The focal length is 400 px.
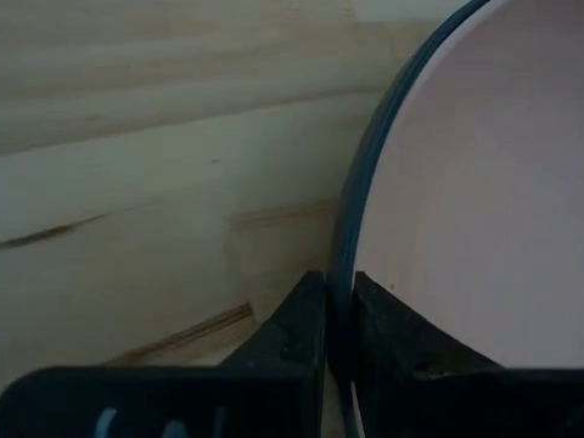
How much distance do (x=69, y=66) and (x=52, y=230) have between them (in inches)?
1.75

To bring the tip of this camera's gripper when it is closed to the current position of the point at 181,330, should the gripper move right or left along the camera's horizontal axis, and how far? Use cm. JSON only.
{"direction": "left", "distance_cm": 4.6}

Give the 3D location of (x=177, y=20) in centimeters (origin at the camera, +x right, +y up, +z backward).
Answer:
(-3.4, 6.0, -11.9)

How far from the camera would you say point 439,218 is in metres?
0.116

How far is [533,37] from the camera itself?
11.5cm

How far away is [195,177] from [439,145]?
0.073 meters

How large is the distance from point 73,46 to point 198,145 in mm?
41

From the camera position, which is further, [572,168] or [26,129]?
[572,168]

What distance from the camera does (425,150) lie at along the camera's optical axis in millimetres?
113

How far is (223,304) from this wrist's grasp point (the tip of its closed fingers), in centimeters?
3.8

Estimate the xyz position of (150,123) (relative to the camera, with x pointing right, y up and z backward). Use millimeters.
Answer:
(-41, 28, -115)

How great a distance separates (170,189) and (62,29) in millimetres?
50

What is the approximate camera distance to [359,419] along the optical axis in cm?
8.7

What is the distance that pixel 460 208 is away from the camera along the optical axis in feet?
0.385

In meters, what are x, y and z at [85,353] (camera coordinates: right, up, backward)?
(-0.056, -0.037, -0.108)

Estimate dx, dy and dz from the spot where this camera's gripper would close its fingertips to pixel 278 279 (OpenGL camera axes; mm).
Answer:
(-17, 0, -22)

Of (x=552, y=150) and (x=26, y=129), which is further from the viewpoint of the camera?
(x=552, y=150)

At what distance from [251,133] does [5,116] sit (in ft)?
0.215

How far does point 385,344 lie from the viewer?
67mm

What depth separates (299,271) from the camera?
0.134 m

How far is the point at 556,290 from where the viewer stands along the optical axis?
0.130m

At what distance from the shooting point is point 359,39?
0.479 feet

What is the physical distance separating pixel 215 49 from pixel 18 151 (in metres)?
0.062

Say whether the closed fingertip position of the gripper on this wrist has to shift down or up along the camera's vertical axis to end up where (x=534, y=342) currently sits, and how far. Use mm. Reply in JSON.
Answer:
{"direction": "down", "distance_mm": 22}

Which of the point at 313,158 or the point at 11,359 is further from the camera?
the point at 313,158
